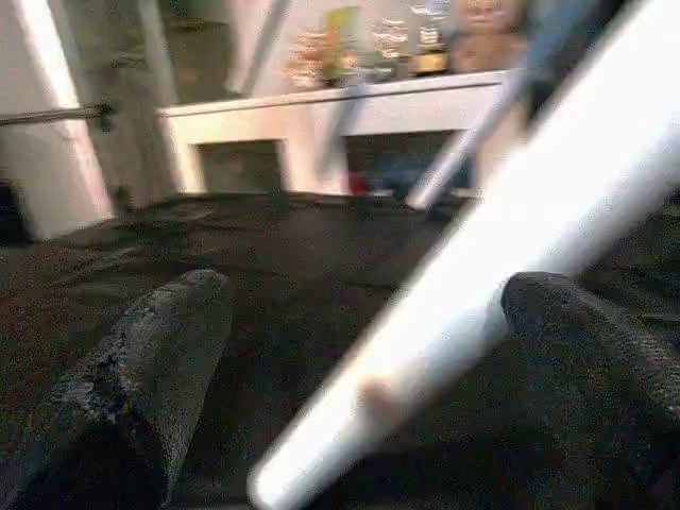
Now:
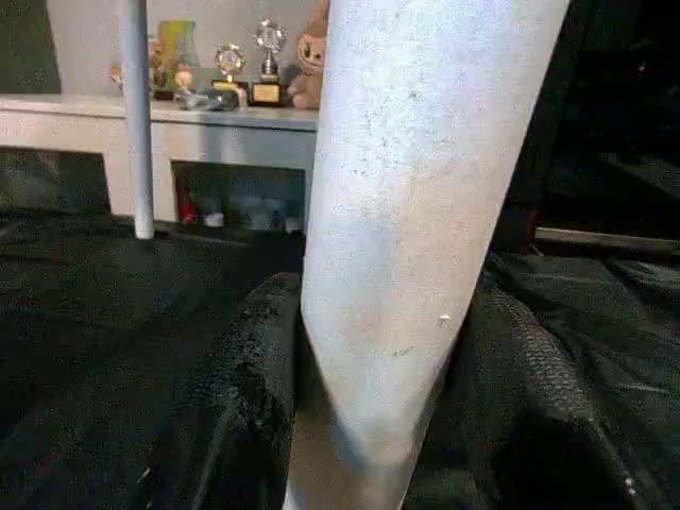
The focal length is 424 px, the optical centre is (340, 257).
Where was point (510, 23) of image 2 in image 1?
out of view
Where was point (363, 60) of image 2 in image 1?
out of view
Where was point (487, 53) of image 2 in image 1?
out of view
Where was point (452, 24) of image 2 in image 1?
out of view
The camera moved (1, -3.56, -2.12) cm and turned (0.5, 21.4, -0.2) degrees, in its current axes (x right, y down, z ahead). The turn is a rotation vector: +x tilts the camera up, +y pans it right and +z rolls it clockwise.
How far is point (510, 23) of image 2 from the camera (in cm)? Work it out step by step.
Same point in image 1: out of view, so can't triangulate
Depth ~ 5.9 cm
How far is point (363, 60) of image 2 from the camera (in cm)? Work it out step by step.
Same point in image 1: out of view, so can't triangulate
Depth ~ 6.5 cm
